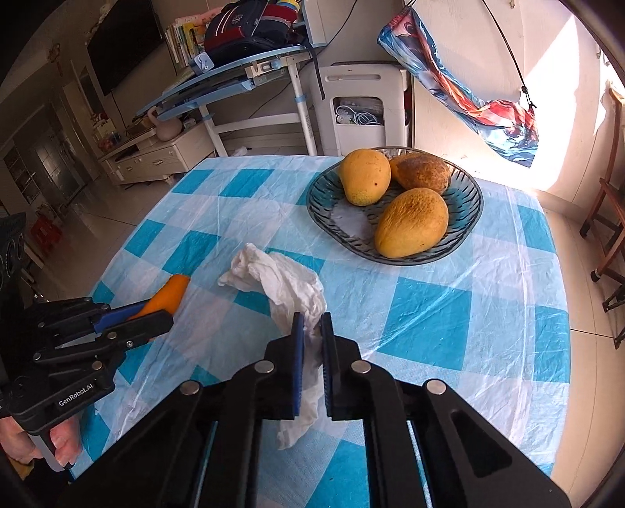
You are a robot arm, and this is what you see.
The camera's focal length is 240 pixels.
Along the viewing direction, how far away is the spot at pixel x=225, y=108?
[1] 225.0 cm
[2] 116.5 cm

2

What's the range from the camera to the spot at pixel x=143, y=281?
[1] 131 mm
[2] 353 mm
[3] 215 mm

3

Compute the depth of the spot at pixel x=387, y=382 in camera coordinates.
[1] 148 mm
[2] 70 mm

2

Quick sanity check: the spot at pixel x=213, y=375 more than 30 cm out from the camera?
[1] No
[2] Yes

1

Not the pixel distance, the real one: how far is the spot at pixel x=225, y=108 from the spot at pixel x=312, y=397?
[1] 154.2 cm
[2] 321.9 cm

1

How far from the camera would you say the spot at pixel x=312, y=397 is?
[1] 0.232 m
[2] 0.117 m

2

